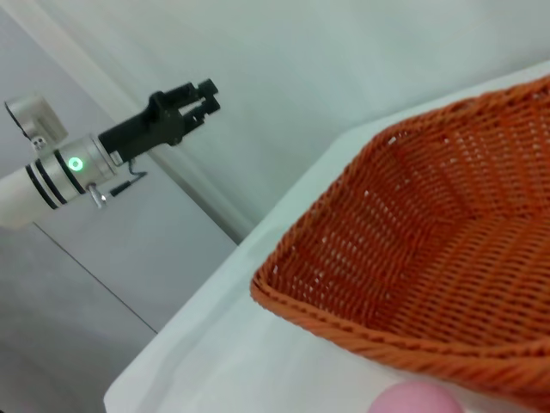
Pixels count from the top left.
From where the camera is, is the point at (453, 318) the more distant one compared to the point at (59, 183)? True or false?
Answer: false
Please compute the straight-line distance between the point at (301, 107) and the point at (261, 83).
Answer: It comes to 10.0 cm.
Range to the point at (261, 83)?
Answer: 102.9 cm.
